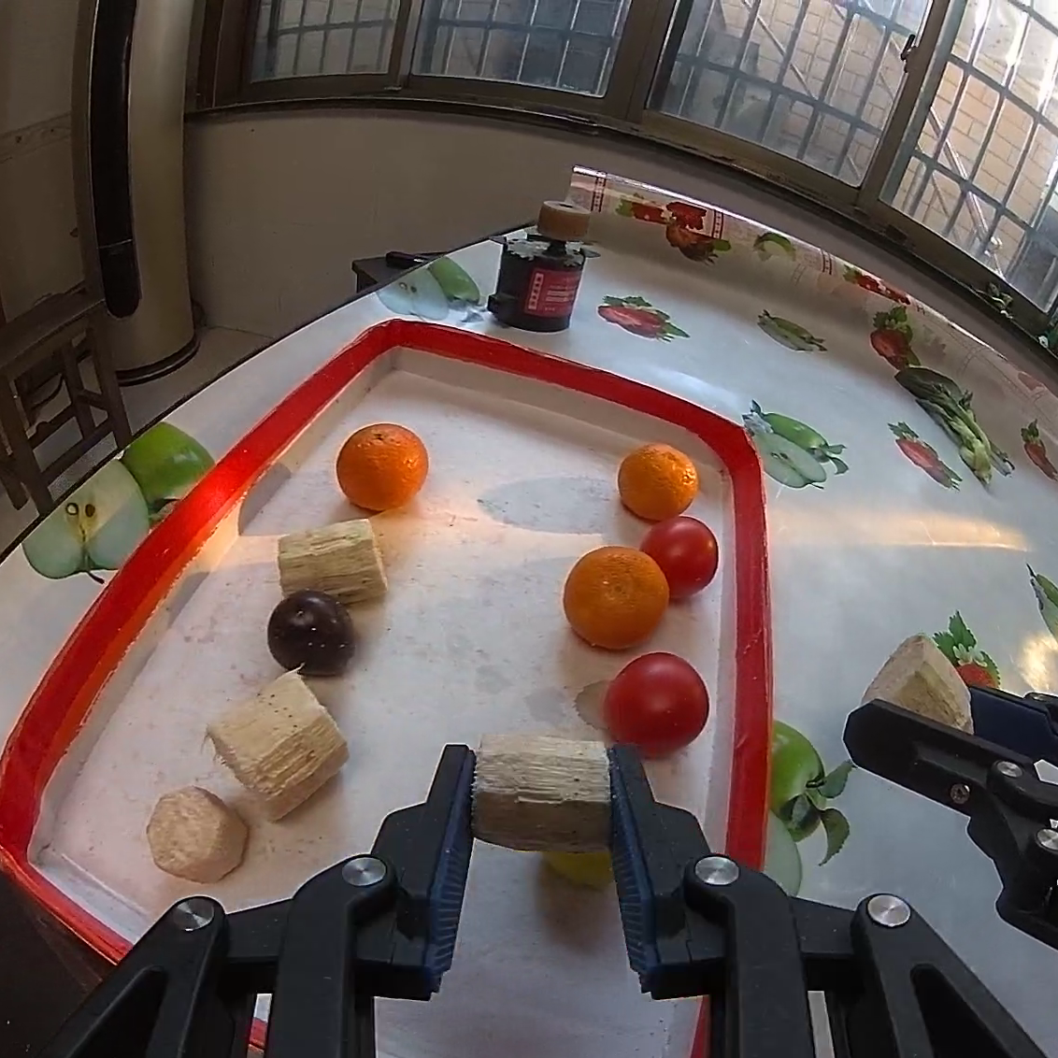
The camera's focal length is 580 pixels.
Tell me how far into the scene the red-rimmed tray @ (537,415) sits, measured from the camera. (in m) It's about 0.290 m away.
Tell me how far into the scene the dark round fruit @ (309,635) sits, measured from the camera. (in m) It's about 0.160 m away.
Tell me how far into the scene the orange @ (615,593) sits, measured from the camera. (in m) It's about 0.187 m away.
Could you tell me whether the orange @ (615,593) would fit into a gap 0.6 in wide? nope
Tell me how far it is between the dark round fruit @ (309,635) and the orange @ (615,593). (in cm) Around 9.7 cm, point to point.
